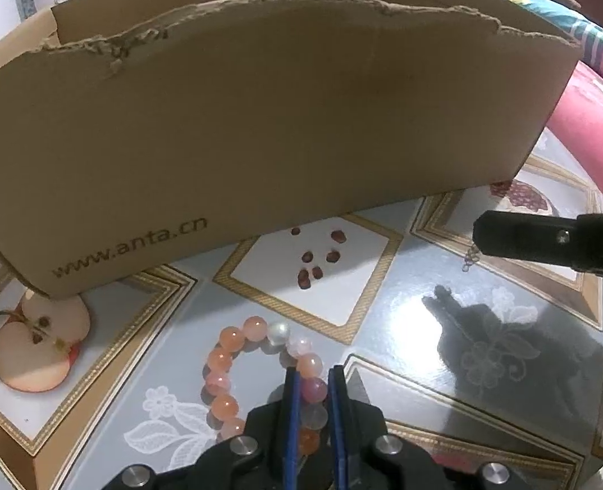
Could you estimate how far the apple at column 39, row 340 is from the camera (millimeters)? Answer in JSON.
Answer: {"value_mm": 126}
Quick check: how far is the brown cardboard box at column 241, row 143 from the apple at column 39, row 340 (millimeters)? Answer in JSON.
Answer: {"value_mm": 130}
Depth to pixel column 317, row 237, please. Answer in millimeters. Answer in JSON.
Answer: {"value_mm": 164}
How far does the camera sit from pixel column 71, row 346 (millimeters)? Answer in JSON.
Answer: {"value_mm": 126}
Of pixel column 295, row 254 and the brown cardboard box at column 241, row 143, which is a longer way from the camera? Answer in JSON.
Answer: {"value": "pixel column 295, row 254"}
